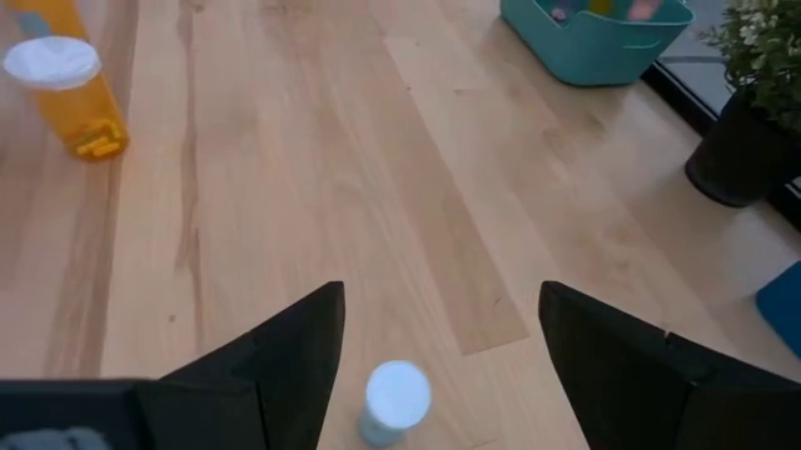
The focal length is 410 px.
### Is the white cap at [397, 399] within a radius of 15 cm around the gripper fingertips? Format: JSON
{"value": true}

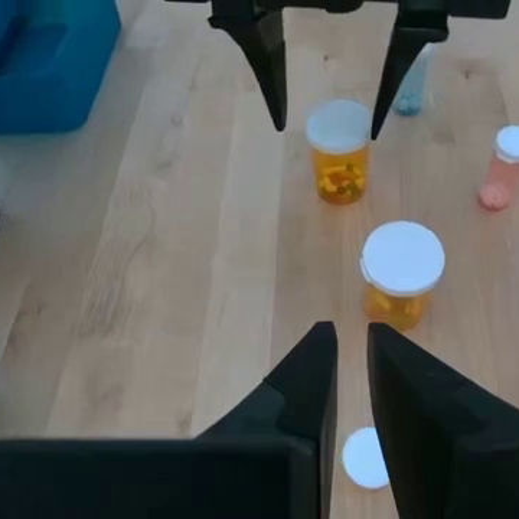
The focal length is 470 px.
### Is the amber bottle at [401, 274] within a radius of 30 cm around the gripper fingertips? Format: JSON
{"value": true}

